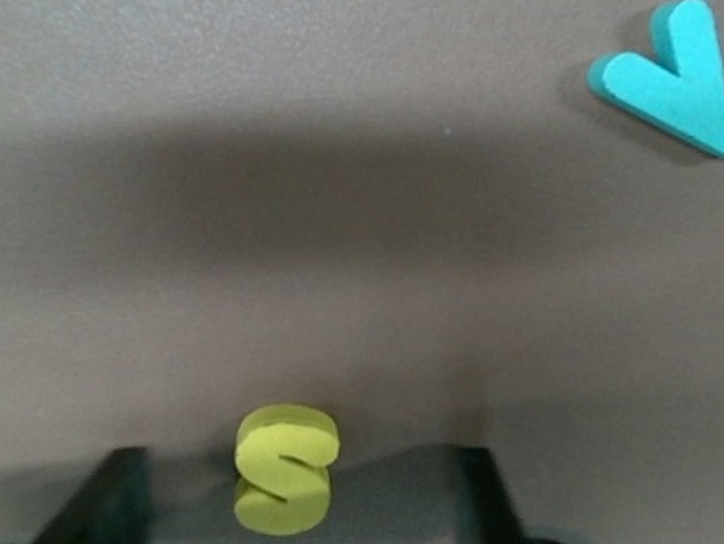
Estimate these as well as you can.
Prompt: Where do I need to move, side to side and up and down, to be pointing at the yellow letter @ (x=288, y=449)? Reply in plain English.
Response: Lining up the fingers on the yellow letter @ (x=288, y=449) means moving them 1 millimeter to the left and 16 millimeters up.

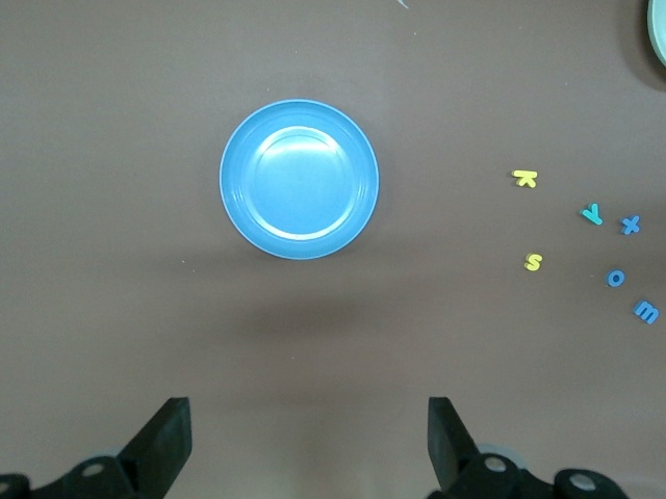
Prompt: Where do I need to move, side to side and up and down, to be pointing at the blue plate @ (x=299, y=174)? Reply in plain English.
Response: Lining up the fingers on the blue plate @ (x=299, y=174) means moving them 38 millimeters to the left and 133 millimeters up.

